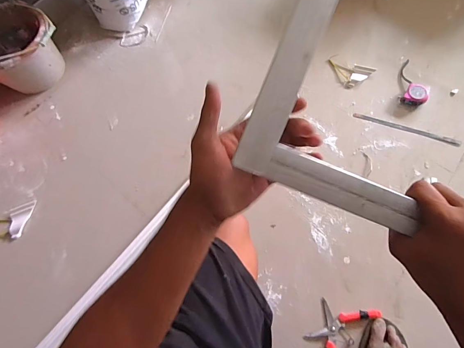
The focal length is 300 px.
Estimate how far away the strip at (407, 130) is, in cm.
89.9
